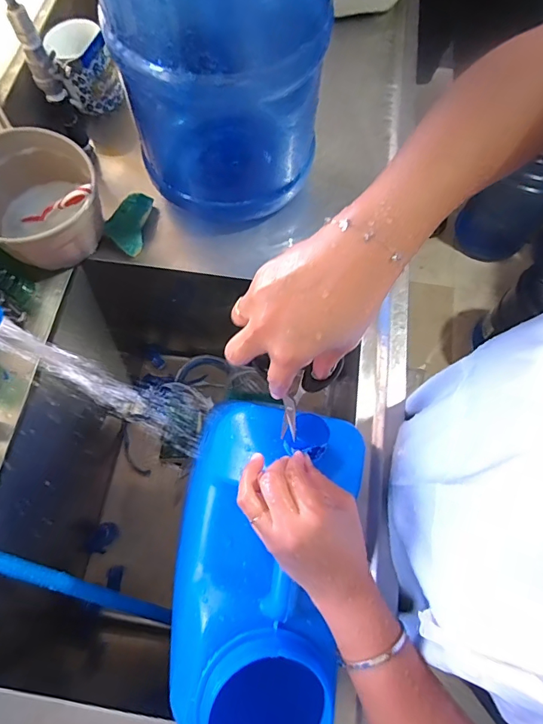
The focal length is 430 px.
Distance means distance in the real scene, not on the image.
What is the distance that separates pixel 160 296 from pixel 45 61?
1.646 ft

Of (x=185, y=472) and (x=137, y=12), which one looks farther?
(x=185, y=472)

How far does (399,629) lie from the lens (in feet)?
1.079

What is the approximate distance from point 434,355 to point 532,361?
4.792ft

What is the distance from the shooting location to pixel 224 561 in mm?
432

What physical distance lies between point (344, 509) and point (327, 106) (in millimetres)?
683

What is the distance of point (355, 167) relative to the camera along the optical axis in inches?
28.53

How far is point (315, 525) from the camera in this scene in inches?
12.49

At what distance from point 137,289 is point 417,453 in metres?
0.779

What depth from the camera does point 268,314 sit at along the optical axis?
28.3cm

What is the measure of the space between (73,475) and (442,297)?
53.94 inches

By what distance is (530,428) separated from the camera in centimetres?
25.8

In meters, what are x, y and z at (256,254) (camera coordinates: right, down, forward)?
(-0.023, -0.160, 0.642)

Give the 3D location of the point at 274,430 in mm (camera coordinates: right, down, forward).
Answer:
(3, 67, 420)

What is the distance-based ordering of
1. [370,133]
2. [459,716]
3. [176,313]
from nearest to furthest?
[459,716] < [370,133] < [176,313]

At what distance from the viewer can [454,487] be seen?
1.011 feet

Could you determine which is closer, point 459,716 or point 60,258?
point 459,716

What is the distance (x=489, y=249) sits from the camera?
1.642 m

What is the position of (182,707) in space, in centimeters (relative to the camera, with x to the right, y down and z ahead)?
(-8.5, 32.7, 40.8)

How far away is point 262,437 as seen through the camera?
0.413 m

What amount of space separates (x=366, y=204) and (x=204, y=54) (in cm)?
26.6

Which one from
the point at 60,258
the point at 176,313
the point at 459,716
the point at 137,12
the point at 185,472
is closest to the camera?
the point at 459,716

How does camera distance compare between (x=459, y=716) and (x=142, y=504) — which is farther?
(x=142, y=504)
